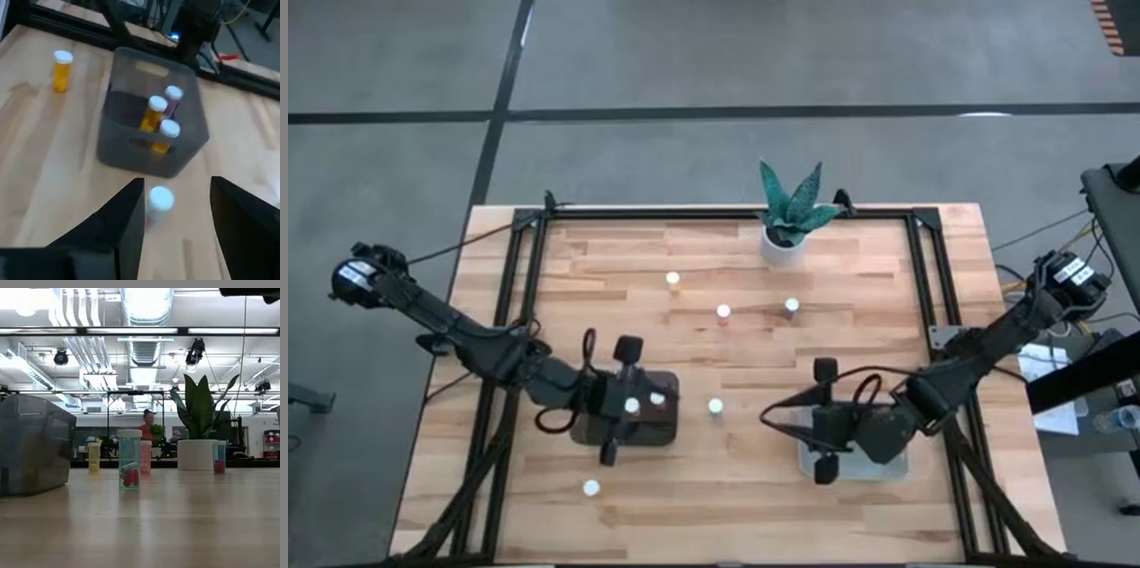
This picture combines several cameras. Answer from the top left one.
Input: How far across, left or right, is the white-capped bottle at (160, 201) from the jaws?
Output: 1.0 centimetres to the left
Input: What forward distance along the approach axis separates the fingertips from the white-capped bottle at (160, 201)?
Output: 13.7 centimetres
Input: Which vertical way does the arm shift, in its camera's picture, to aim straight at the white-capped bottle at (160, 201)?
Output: Down
